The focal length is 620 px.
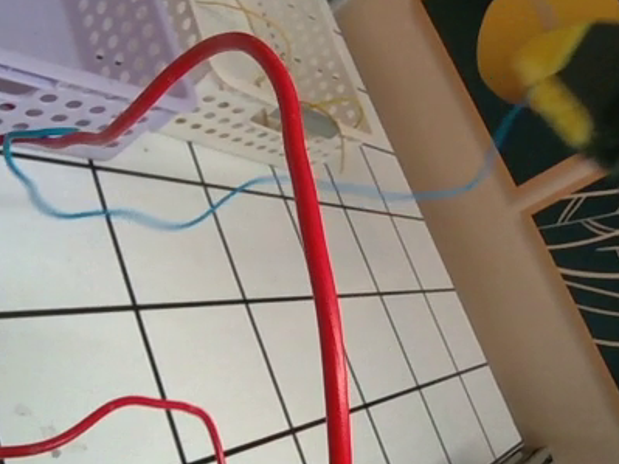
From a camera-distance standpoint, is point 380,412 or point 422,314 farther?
point 422,314

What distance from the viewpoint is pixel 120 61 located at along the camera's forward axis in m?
0.420

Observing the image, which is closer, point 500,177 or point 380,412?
point 380,412

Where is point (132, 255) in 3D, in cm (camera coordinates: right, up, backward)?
(-11.2, -1.5, -39.4)

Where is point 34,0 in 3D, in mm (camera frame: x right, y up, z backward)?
(-188, 157, -435)

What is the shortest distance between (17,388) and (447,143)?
0.683 meters

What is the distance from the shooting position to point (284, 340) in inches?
18.40

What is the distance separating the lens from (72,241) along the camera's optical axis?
14.31 inches

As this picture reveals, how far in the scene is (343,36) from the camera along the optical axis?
96.4 centimetres

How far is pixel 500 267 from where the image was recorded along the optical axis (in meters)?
0.804

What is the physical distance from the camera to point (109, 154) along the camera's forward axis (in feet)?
1.335

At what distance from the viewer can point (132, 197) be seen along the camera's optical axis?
41.9cm

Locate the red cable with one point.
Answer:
[317,263]

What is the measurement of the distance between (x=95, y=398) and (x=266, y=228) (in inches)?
9.09

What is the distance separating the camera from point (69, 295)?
0.343 m

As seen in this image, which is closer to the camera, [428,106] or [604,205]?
[604,205]

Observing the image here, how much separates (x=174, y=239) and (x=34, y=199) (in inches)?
3.90

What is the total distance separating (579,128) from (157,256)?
10.52 inches
